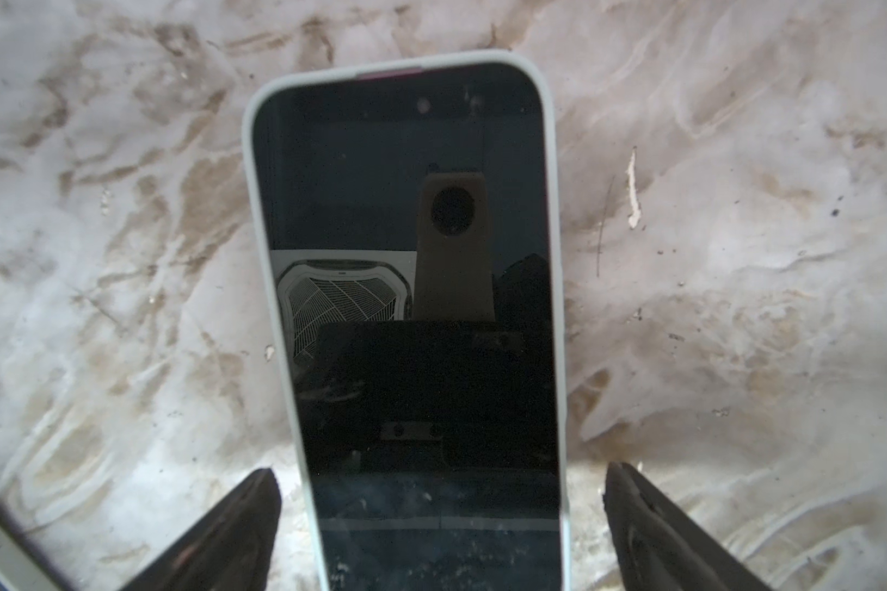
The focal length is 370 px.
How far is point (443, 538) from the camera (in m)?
0.111
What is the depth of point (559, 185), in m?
0.099
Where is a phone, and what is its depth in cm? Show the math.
Location: (401, 159)
Edge pixels: (274, 332), (562, 318)
Apparent size = sqrt((562 - 274)^2 + (332 - 318)^2) = 288 px
Physical size ≈ 8.3 cm
Depth = focal length * physical size / apparent size = 370 * 8.3 / 288 = 10.7 cm
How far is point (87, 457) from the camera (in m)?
0.115
